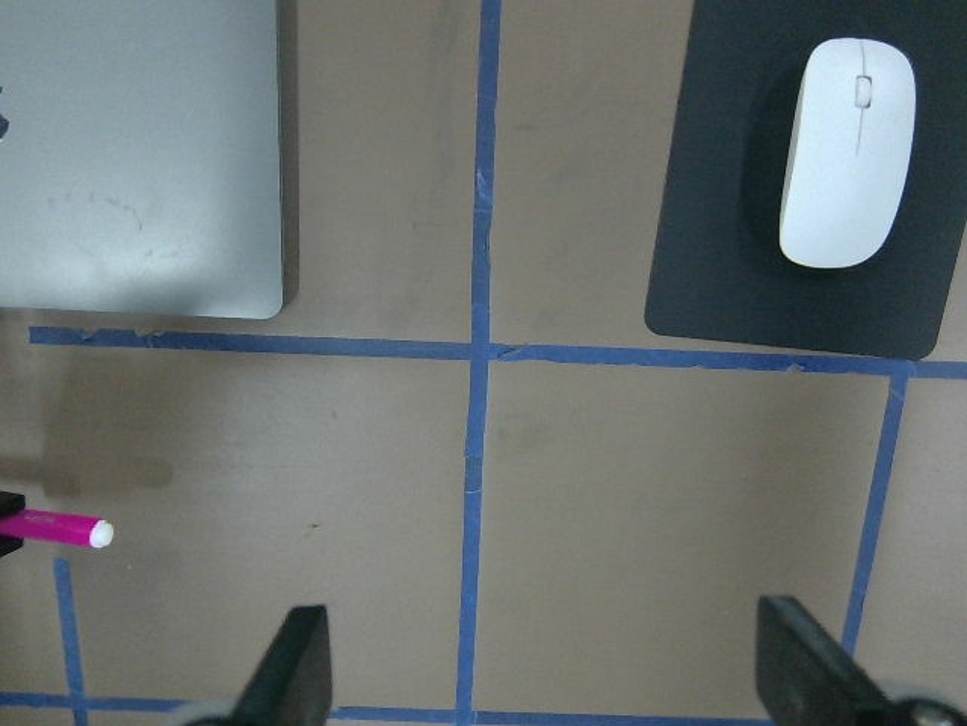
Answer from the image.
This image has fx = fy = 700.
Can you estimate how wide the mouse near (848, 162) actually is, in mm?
approx. 60 millimetres
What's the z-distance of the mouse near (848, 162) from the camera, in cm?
approx. 34.4 centimetres
